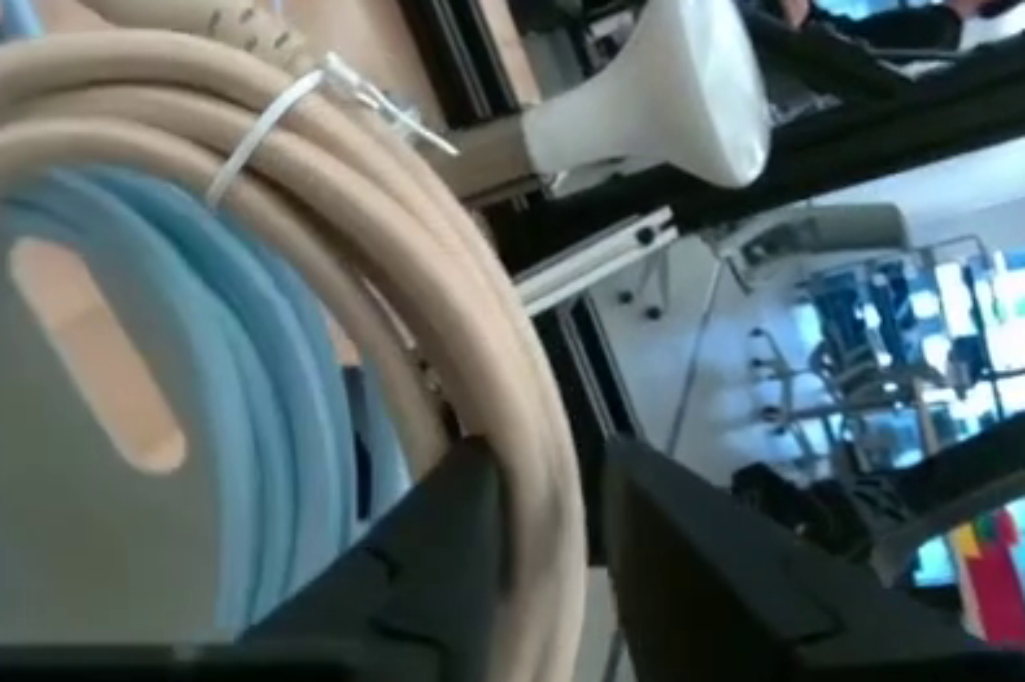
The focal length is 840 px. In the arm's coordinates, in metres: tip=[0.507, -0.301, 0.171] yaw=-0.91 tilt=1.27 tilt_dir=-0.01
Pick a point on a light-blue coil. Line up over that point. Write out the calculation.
Light-blue coil: at (240, 387)
Going straight down, the gripper lands at: (272, 507)
Error right in the image ≈ -0.008 m
Error up in the image ≈ 0.018 m
Image right, in the arm's axes = (cos(yaw), sin(yaw)) = (cos(-0.91), sin(-0.91)) = (0.614, -0.790)
Image up, in the arm's axes = (-sin(yaw), cos(yaw)) = (0.790, 0.614)
Move = error right · image right + error up · image up = -0.008 · (0.614, -0.790) + 0.018 · (0.790, 0.614) = (0.009, 0.017) m
New position = tip + move = (0.507, -0.301) + (0.009, 0.017) = (0.516, -0.284) m
Length of the move = √(0.009² + 0.017²) = 0.019 m
Lined up before the move (within 0.02 m)? 0.019 < 0.02, so yes
